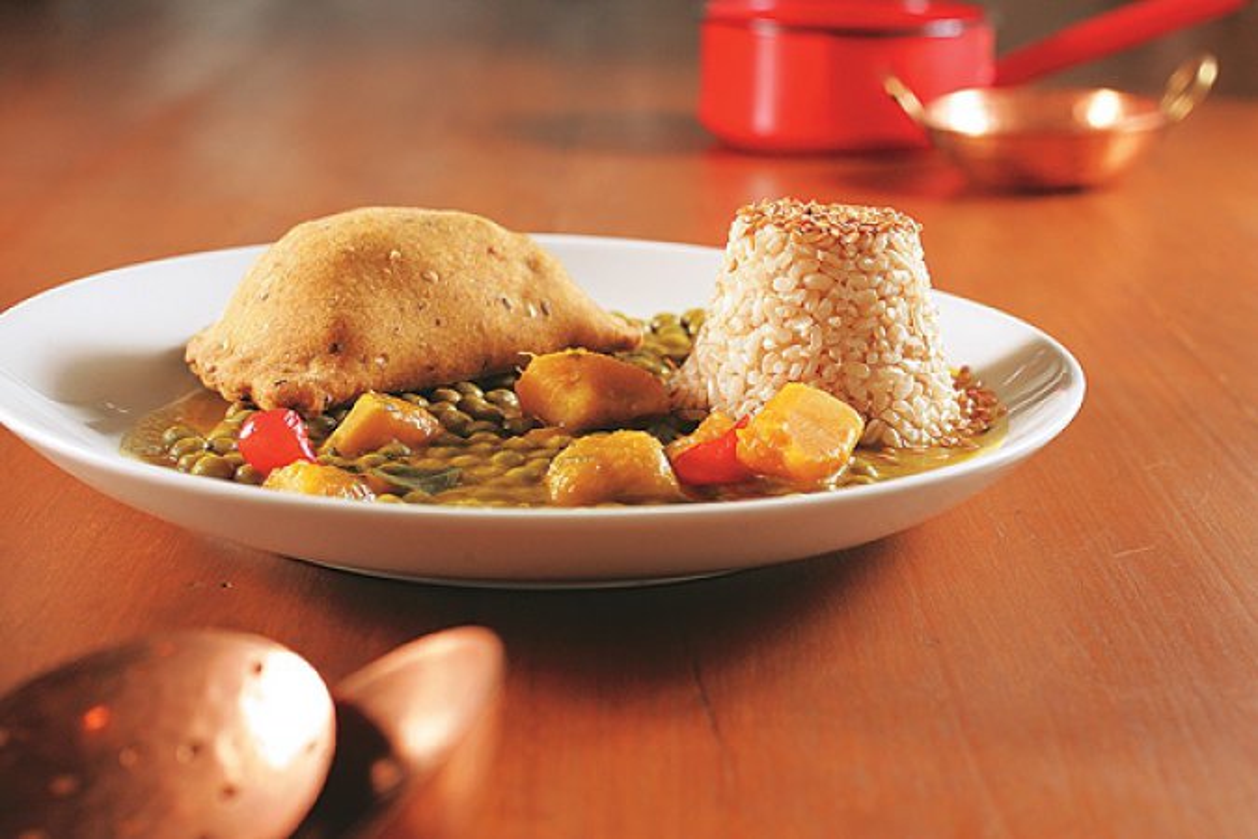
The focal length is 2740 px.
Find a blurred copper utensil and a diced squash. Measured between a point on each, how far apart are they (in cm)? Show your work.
Blurred copper utensil: at (1052, 129), depth ≈ 110.0 cm
Diced squash: at (587, 390), depth ≈ 67.2 cm
Difference in the image plane ≈ 21.1 cm
Depth difference = 110.0 − 67.2 = 42.8 cm
Straight-line distance = √(difference in the image plane² + depth difference²) = √(21.1² + 42.8²) = 47.7 cm
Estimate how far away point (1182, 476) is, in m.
0.70
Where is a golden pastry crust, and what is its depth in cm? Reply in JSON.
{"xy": [392, 308], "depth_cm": 70.1}
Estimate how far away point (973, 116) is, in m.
1.11
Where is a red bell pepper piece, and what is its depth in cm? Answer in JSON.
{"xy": [274, 440], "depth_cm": 64.1}
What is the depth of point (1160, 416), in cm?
75.0
